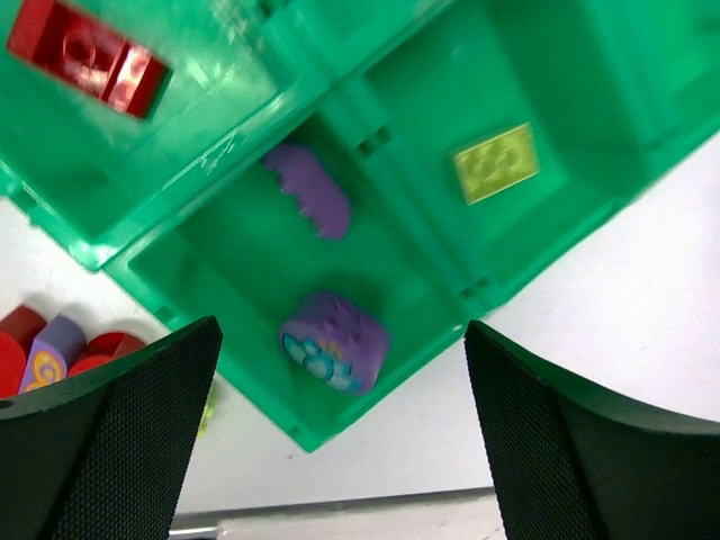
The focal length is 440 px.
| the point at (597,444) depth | 6.6 centimeters |
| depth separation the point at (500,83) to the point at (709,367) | 13.4 centimeters |
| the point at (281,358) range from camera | 26.0 centimeters |
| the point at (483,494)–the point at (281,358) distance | 24.4 centimeters |
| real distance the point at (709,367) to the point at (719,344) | 2.3 centimeters |
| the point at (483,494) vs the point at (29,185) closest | The point at (29,185) |
